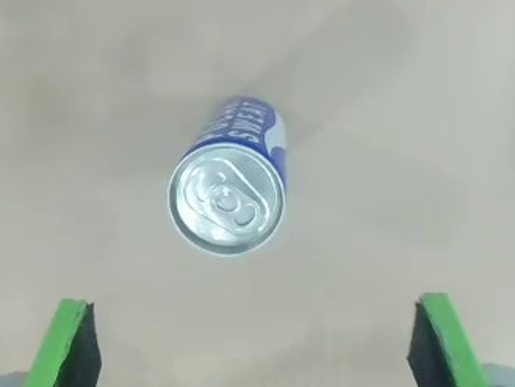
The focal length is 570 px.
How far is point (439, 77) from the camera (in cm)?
34.5
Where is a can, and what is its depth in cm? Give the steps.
Location: (229, 180)
Edge pixels: (172, 176), (284, 176)
Span in pixels = 284 - 172 = 112 px
Physical span ~ 4.7 cm
Distance = focal length * physical span / span in pixels = 570 * 4.7 / 112 = 23.9 cm
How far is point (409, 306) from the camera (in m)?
0.39
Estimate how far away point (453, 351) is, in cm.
10.8
